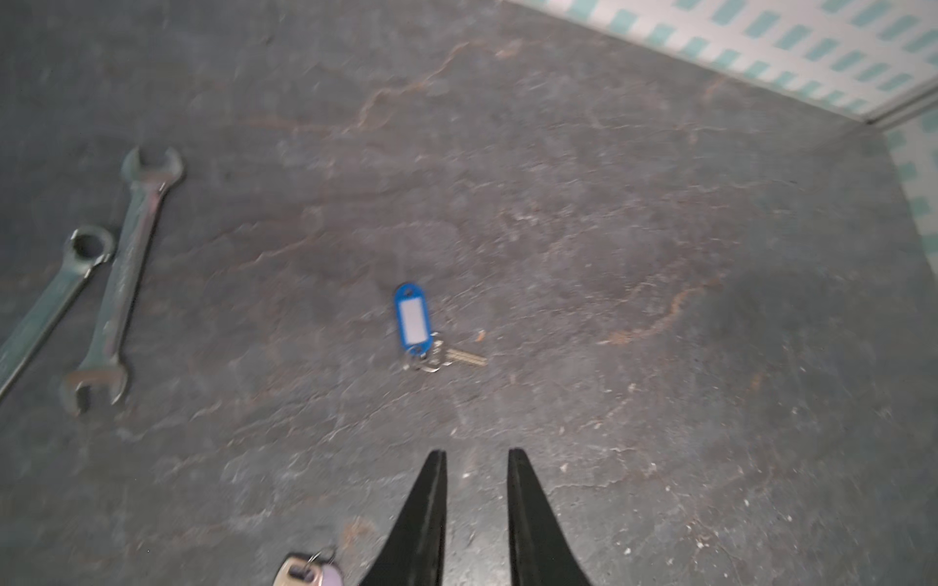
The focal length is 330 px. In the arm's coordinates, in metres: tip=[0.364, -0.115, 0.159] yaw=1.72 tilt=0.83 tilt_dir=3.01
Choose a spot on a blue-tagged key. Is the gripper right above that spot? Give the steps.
Blue-tagged key: pixel (413, 325)
Going straight down, the gripper lands at: (411, 432)
Gap right in the picture ≈ -0.003 m
Gap up in the picture ≈ 0.067 m
Picture right, in the arm's axes = (cos(yaw), sin(yaw)) = (cos(1.72), sin(1.72)) = (-0.149, 0.989)
Picture up, in the arm's axes = (-sin(yaw), cos(yaw)) = (-0.989, -0.149)
Move = gap right * picture right + gap up * picture up = -0.003 * (-0.149, 0.989) + 0.067 * (-0.989, -0.149) = (-0.066, -0.013) m
Goal = tip + move = (0.364, -0.115) + (-0.066, -0.013) = (0.298, -0.128) m
Length of the move = sqrt((-0.066)^2 + (-0.013)^2) = 0.067 m
Lined up (within 0.02 m)? 0.067 >= 0.02, so no
